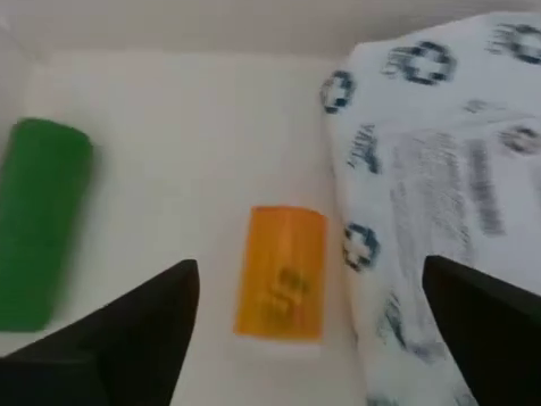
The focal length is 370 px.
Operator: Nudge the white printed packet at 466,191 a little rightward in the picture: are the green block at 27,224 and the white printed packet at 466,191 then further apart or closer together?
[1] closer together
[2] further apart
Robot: [2] further apart
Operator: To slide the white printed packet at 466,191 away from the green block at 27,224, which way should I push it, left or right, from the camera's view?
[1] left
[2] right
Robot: [2] right
